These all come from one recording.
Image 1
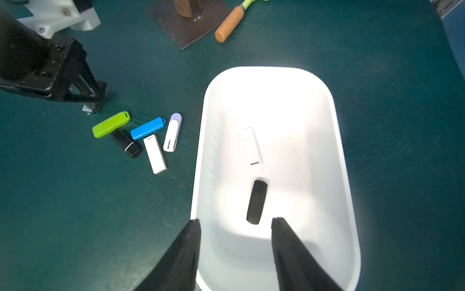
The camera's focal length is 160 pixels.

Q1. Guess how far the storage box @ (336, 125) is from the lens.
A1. approx. 20.2 cm

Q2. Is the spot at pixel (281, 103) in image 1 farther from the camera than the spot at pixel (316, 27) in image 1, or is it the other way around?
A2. the spot at pixel (316, 27) in image 1

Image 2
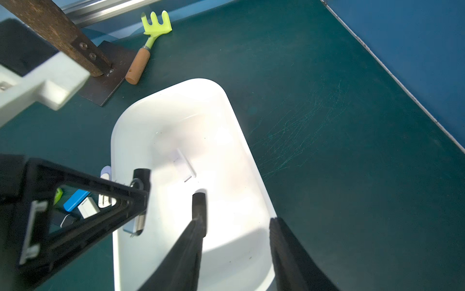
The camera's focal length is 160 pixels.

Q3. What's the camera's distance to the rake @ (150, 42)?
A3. approx. 39.5 cm

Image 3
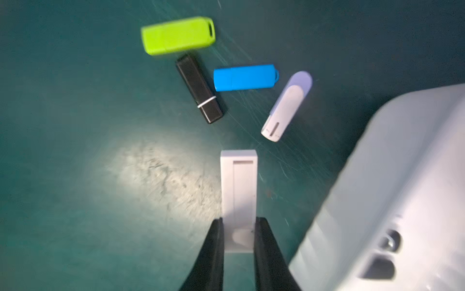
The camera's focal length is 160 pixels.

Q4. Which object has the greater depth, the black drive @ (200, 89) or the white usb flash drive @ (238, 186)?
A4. the black drive

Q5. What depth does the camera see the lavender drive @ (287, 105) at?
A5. approx. 14.3 cm

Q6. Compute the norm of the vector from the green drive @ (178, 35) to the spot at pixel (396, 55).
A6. approx. 19.3 cm

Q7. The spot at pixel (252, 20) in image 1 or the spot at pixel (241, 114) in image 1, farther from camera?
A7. the spot at pixel (252, 20) in image 1

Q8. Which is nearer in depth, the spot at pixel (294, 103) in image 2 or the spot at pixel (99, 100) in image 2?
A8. the spot at pixel (294, 103) in image 2

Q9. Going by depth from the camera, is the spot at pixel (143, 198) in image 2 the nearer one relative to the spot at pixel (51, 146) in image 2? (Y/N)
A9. Y

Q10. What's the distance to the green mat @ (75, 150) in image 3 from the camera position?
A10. approx. 15.7 cm

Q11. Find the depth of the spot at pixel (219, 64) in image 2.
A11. approx. 34.8 cm

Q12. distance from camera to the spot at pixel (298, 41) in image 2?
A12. approx. 34.4 cm

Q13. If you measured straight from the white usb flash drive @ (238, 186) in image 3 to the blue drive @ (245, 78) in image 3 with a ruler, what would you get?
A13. approx. 9.3 cm

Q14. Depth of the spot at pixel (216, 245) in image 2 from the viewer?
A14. approx. 21.6 cm

